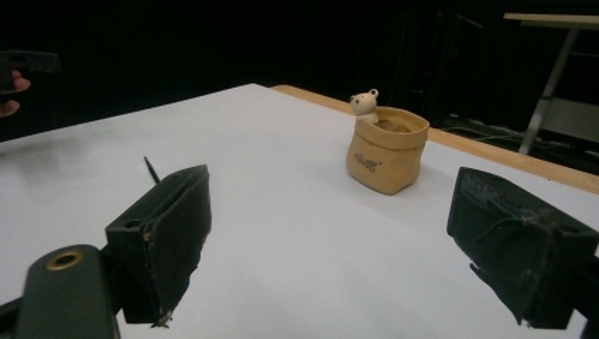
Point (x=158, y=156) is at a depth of 43.4 centimeters.
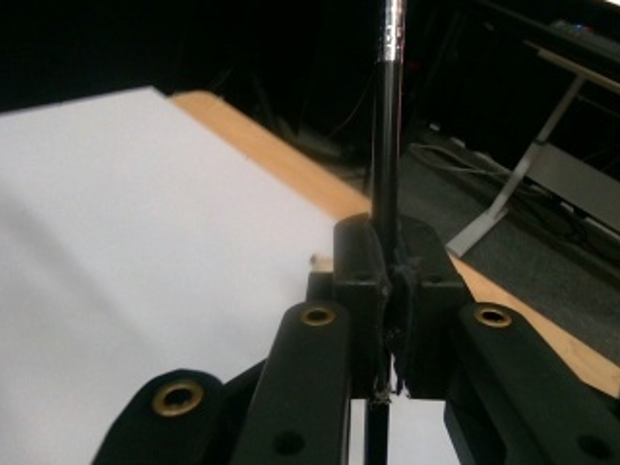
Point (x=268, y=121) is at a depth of 161.7 centimeters.
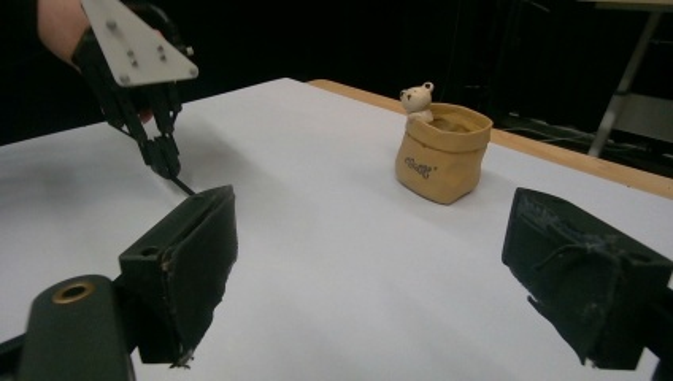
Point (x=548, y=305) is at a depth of 7.8 centimeters.
